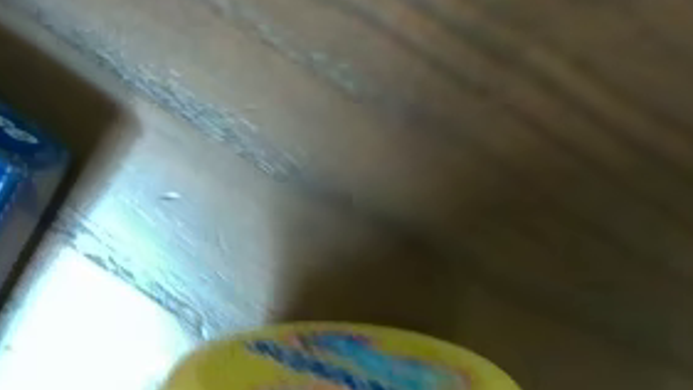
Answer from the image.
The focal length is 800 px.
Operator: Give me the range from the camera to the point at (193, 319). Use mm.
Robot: 139 millimeters
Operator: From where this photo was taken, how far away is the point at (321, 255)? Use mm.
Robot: 135 millimeters
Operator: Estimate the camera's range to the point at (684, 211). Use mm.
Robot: 127 millimeters
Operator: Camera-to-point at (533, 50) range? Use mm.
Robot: 126 millimeters
